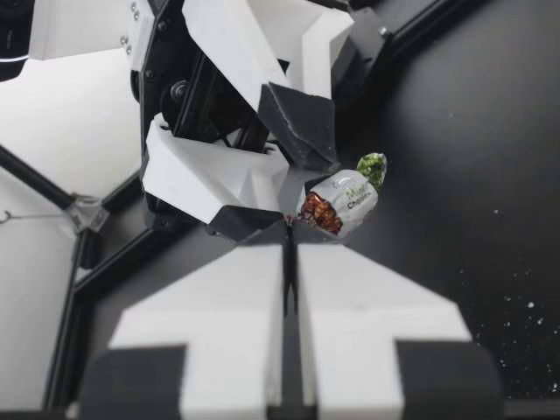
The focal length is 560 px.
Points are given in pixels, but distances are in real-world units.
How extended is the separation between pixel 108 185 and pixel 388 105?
1.758 feet

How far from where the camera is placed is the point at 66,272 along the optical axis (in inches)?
30.88

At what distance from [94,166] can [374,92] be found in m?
0.506

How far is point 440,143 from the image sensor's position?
18.71 inches

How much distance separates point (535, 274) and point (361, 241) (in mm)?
153

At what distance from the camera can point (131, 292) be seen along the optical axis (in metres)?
0.666

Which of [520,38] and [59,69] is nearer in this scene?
[520,38]

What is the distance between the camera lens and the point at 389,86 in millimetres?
574

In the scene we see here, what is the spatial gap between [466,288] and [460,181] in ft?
0.318

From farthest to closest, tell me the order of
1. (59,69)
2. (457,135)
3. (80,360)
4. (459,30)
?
1. (59,69)
2. (80,360)
3. (459,30)
4. (457,135)

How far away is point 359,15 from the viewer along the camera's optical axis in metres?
0.657

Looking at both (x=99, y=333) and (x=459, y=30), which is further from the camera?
(x=99, y=333)

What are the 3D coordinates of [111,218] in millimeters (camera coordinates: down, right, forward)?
(17, -280, 842)

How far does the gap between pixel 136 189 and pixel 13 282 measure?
0.726 feet

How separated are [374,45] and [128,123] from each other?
17.66 inches

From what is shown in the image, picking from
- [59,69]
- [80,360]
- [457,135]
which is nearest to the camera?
[457,135]

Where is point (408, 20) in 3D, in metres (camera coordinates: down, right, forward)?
(-0.201, 0.119, 0.600)

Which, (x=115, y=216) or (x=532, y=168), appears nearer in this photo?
(x=532, y=168)

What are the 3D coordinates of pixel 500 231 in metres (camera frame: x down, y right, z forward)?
(0.017, 0.140, 0.385)

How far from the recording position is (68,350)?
65.5 centimetres

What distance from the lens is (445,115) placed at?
0.492 metres

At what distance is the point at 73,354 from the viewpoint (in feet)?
2.156

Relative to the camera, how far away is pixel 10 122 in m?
0.814
